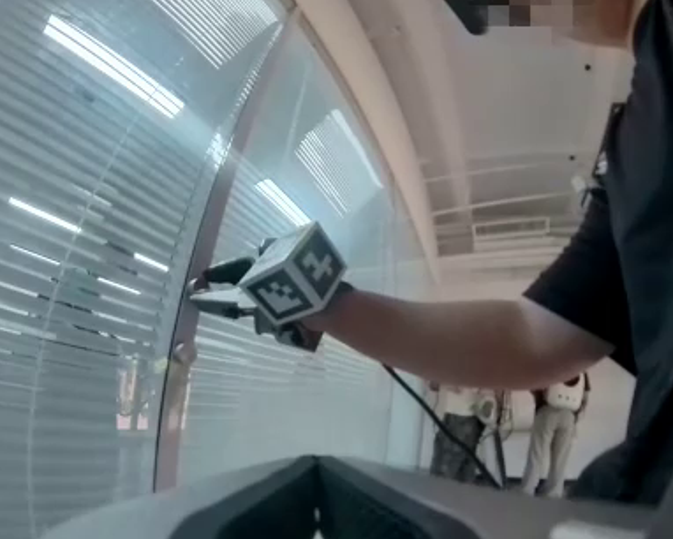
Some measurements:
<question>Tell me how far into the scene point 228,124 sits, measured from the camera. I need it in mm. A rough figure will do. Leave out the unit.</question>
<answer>519</answer>
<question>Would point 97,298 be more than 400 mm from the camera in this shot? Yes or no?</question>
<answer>No</answer>
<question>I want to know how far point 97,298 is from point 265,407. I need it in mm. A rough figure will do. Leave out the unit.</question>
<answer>358</answer>
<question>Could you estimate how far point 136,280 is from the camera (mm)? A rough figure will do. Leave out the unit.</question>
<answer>302</answer>
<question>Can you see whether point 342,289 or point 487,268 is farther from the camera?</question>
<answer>point 487,268</answer>
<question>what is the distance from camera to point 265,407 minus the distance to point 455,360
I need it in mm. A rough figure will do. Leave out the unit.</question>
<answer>190</answer>
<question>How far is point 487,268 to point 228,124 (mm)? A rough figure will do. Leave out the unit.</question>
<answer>3875</answer>
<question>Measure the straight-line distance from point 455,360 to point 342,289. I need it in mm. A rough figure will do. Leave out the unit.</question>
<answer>147</answer>
